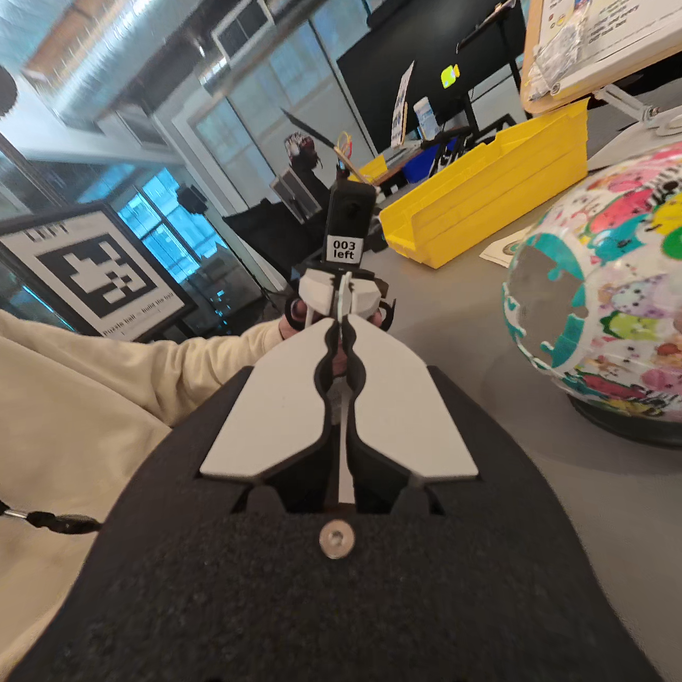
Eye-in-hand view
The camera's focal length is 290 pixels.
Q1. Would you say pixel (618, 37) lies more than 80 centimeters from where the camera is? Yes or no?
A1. no

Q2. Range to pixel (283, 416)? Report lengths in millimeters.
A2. Depth: 77 millimeters.

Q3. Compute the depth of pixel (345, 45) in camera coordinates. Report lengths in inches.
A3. Looks like 157.0 inches.

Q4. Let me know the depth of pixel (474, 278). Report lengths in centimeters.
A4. Roughly 39.4 centimeters from the viewpoint.

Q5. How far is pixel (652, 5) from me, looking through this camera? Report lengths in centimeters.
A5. It's 31.2 centimeters away.

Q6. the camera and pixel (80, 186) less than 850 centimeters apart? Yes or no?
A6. yes

